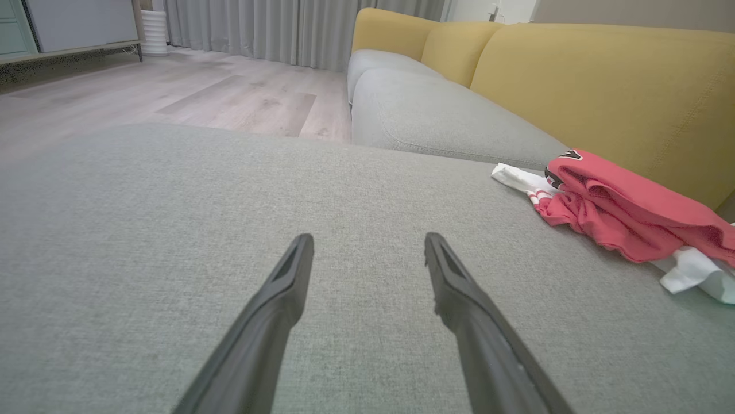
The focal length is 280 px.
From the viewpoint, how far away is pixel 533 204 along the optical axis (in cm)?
30.8

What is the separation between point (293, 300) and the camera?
8.0 centimetres

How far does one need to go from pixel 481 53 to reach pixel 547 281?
5.293 feet

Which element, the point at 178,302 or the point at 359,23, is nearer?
the point at 178,302

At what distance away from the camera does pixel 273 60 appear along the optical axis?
315.3cm

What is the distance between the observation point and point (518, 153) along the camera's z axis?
0.628 meters

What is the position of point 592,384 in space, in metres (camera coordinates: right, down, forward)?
(0.131, 0.096, 0.158)

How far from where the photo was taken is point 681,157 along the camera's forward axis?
575 millimetres

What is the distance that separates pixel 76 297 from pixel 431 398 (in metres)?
0.201

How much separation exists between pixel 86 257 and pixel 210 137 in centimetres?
21.2

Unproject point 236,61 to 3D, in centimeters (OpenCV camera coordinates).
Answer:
(-131.6, -159.2, 278.2)

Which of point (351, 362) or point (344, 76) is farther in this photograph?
point (344, 76)

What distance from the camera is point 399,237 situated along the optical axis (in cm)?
22.9

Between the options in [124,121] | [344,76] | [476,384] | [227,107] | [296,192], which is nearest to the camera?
[476,384]

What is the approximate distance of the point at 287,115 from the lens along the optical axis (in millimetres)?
1628

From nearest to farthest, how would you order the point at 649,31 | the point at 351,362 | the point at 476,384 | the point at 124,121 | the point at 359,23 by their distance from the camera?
the point at 476,384 → the point at 351,362 → the point at 649,31 → the point at 124,121 → the point at 359,23

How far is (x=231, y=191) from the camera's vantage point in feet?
0.817

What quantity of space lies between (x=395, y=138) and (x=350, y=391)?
54.3cm

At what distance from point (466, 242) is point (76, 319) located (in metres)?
0.258

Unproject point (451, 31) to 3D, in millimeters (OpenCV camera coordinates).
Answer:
(559, -1260, 1853)

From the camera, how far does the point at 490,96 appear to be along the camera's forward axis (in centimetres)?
128.8

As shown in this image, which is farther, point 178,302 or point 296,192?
point 296,192

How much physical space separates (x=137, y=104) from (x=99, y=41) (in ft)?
2.994
